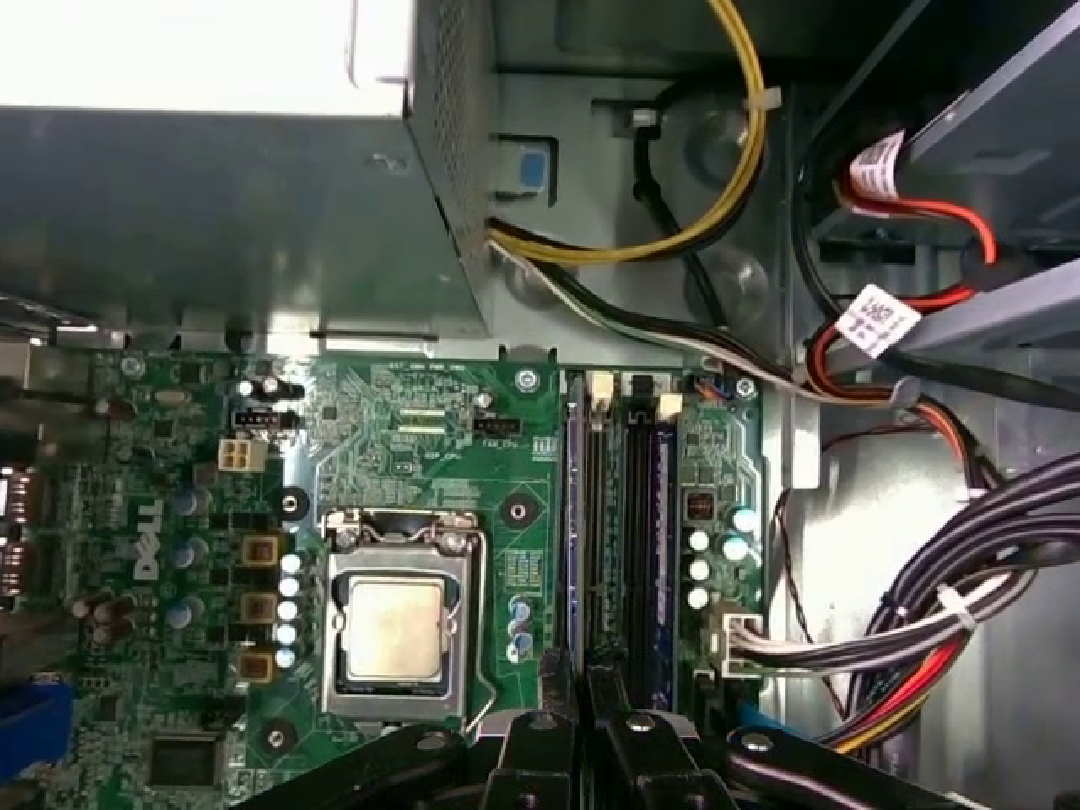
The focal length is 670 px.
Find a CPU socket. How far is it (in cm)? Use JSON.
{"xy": [399, 628], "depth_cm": 21.2}
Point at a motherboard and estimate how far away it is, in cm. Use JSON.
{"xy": [279, 561], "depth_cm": 21.6}
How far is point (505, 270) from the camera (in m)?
0.24
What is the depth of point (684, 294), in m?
0.24
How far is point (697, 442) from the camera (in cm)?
22.2
